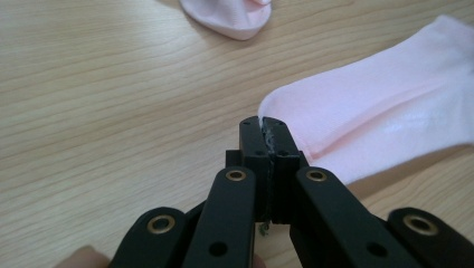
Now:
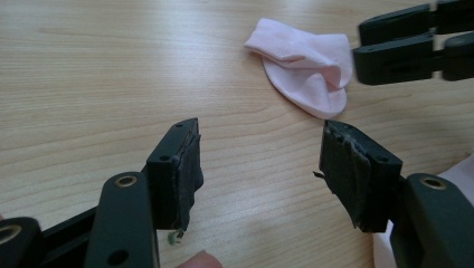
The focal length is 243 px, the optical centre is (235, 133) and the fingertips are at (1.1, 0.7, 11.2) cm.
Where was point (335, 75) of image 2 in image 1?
out of view
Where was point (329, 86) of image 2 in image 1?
[250, 3]
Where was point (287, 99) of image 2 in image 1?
[201, 24]
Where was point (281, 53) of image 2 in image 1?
out of view
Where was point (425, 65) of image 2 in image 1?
out of view
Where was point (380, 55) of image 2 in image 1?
out of view
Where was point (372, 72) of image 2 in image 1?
out of view
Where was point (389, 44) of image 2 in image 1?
out of view
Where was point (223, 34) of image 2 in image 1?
out of view
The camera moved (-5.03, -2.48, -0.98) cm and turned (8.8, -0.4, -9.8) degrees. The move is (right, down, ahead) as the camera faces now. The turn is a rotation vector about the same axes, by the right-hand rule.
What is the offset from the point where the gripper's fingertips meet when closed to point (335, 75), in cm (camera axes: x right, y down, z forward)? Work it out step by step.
In image 1: out of view, so can't triangulate
Depth by eye: about 18.9 cm
Right of the camera = (x - centre x) * depth / focal length = (335 - 235) * 18.9 / 243 = 7.8 cm
Down from the camera = (y - centre y) * depth / focal length = (75 - 133) * 18.9 / 243 = -4.5 cm
From the fingertips = (right, down, depth) - fingertips = (7.8, -4.5, 18.9) - (1.1, 0.7, 11.2) = (6.7, -5.2, 7.7) cm
Would the fingertips close on that exact spot? no
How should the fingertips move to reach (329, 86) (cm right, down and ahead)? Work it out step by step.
In image 1: (250, 3)
Lens distortion: small
With the camera's turn undone = (250, 3) rotated by (-8.8, 0.4, 9.8) degrees = (268, 52)
Disparity in x = 268 - 329 = -61 px
Pixels from centre = 268 - 235 = 33 px
Depth = (focal length * move right - pixels from centre * move ahead) / disparity = (243 * (-5.03) - 33 * (-0.98)) / (-61) = (-1222.29 - (-32.34)) / (-61) = -1189.95 / (-61) = 19.5 cm
Right of the camera = (x - centre x) * depth / focal length = (329 - 235) * 19.5 / 243 = 7.5 cm
Down from the camera = (y - centre y) * depth / focal length = (86 - 133) * 19.5 / 243 = -3.8 cm
From the fingertips = (right, down, depth) - fingertips = (7.5, -3.8, 19.5) - (1.1, 0.7, 11.2) = (6.4, -4.5, 8.3) cm
Would the fingertips close on that exact spot? no
